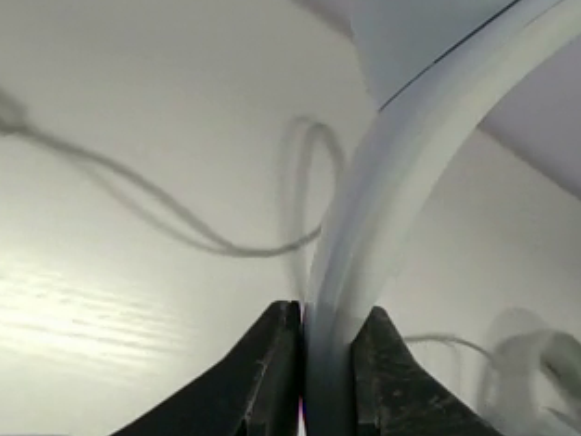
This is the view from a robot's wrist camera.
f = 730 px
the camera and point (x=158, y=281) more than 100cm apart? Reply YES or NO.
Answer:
NO.
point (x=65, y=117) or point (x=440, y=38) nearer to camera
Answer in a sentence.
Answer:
Of point (x=65, y=117) and point (x=440, y=38), the shallower in depth is point (x=440, y=38).
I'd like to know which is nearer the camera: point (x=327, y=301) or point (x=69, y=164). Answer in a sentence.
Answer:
Point (x=327, y=301) and point (x=69, y=164) differ in depth, and the closer of them is point (x=327, y=301).
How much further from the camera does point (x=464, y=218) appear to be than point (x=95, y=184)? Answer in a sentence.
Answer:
The difference in camera distance, point (x=464, y=218) minus point (x=95, y=184), is 26.6cm.
